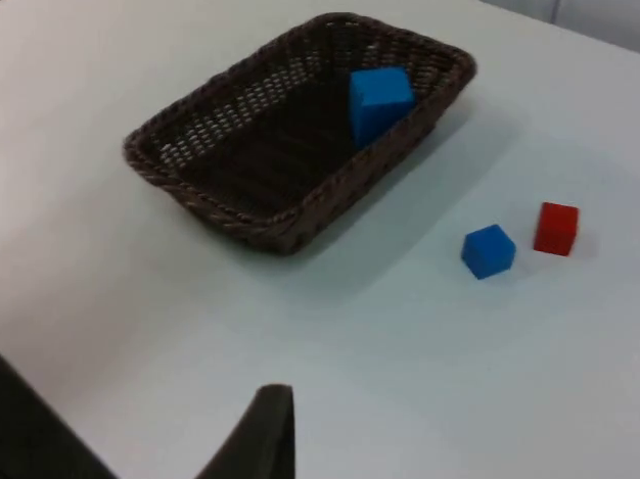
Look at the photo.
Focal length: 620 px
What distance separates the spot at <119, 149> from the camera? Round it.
It's about 0.63 meters away.
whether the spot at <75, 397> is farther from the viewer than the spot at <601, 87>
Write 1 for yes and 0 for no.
0
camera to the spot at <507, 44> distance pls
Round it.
It's roughly 0.72 meters from the lens.
